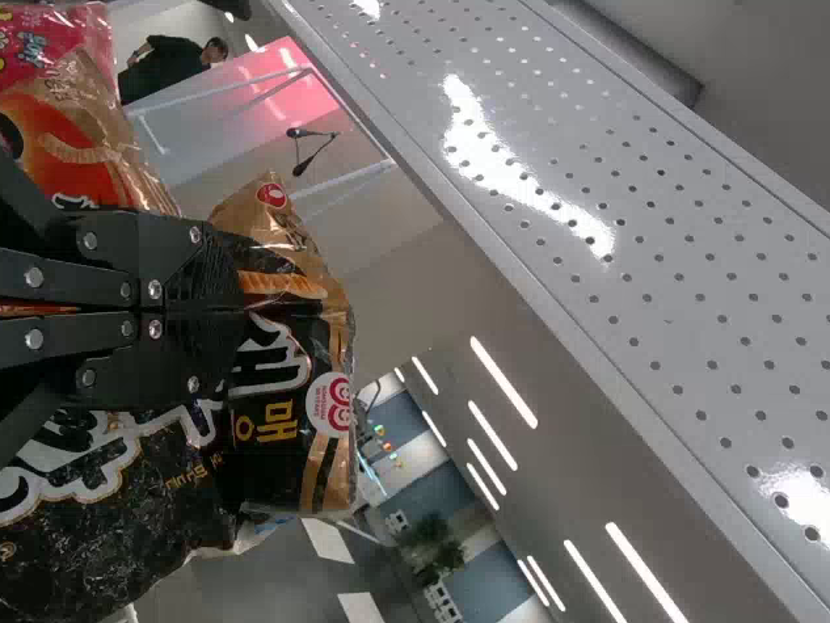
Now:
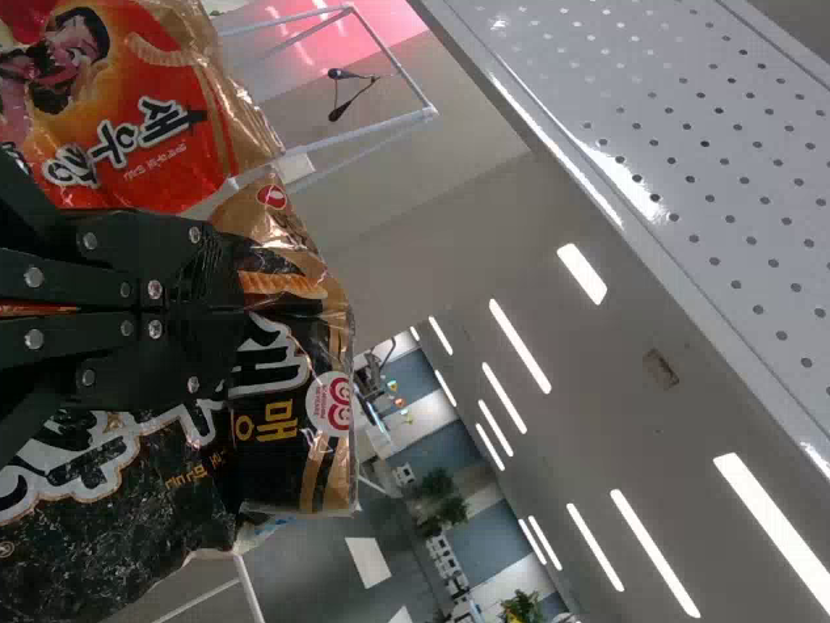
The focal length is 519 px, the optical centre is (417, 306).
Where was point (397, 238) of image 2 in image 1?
[367, 286]
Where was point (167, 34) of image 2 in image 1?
[80, 133]
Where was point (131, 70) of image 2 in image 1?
[45, 168]
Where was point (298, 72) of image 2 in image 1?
[268, 127]
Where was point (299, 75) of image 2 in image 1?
[269, 130]
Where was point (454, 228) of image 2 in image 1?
[423, 273]
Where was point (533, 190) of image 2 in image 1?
hidden
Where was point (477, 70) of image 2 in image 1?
[390, 144]
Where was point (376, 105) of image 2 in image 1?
[340, 158]
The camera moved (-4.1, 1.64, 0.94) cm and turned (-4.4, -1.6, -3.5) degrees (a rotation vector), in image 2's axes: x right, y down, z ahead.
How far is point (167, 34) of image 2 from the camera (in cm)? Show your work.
In image 1: (80, 133)
Lens distortion: small
Without the rotation = (80, 133) rotated by (4.4, 1.6, 3.5) degrees = (103, 71)
Disparity in x = 103 - 167 = -64 px
Pixels from centre = 103 - 417 = -314 px
Depth = (focal length * move right - pixels from centre * move ahead) / disparity = (519 * (-4.1) - (-314) * 0.94) / (-64) = (-2127.9 - (-295.16)) / (-64) = -1832.74 / (-64) = 28.6 cm
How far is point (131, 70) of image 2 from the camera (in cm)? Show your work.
In image 1: (45, 168)
Lens distortion: small
Without the rotation = (45, 168) rotated by (4.4, 1.6, 3.5) degrees = (68, 105)
Disparity in x = 68 - 131 = -63 px
Pixels from centre = 68 - 417 = -349 px
Depth = (focal length * move right - pixels from centre * move ahead) / disparity = (519 * (-4.1) - (-349) * 0.94) / (-63) = (-2127.9 - (-328.06)) / (-63) = -1799.84 / (-63) = 28.6 cm
